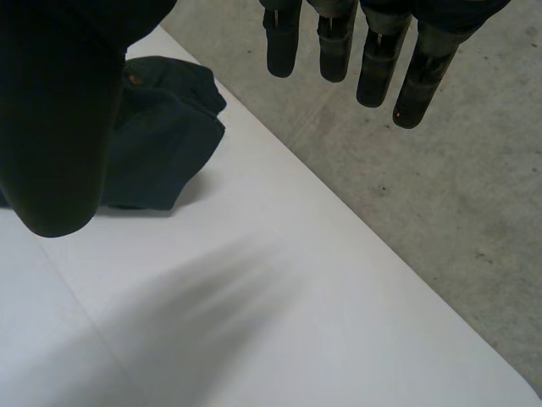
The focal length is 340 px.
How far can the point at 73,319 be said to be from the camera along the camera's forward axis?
226 millimetres

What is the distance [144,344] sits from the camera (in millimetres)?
242

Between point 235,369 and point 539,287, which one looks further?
point 539,287

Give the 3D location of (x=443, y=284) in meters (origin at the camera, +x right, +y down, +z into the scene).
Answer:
(0.334, 0.159, 0.631)

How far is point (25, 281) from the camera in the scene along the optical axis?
0.226 metres

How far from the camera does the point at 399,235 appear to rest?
653 mm

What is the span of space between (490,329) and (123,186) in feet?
2.194

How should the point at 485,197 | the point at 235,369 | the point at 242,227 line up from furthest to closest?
the point at 485,197 → the point at 242,227 → the point at 235,369

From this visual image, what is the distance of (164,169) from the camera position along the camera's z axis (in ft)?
1.034

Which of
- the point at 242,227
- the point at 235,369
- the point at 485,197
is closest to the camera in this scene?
the point at 235,369

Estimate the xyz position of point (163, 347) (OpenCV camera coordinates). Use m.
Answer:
(-0.078, 0.110, 0.249)

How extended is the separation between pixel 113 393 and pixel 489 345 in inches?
25.81

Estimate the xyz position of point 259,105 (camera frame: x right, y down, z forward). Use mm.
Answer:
(-19, -214, 753)

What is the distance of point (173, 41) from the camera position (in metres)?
0.817

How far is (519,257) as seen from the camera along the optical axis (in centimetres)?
56.0

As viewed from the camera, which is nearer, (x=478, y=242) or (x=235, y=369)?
(x=235, y=369)

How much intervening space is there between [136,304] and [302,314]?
18.1cm

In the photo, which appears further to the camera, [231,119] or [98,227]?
[231,119]

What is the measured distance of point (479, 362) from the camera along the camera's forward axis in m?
0.532

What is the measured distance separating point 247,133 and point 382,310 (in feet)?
1.287

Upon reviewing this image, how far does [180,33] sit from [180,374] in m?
0.816

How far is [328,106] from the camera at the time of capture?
675mm

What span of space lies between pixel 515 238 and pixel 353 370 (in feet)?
1.325
